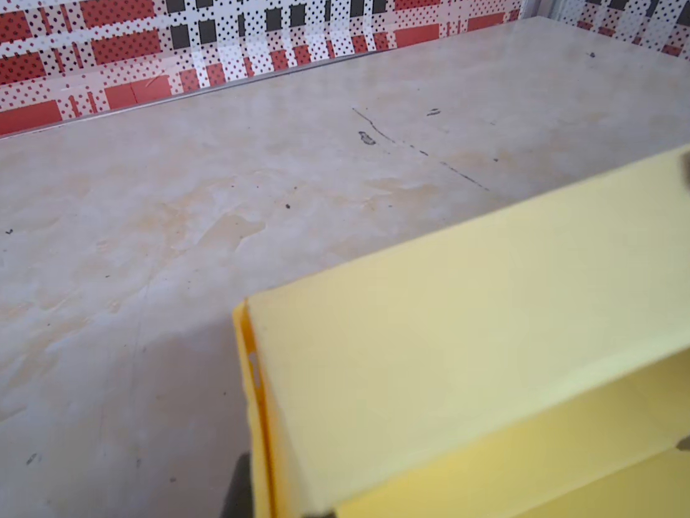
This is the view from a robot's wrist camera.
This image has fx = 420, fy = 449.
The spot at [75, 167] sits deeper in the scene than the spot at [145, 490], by 14.2 centimeters.
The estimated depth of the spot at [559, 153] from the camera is 34.6 centimeters.
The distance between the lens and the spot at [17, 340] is 18.8 centimeters.
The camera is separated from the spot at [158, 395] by 17.8 centimeters.
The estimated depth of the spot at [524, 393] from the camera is 8.8 centimeters.
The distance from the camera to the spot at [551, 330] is 9.5 centimeters.
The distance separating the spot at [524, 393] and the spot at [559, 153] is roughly 30.3 centimeters.
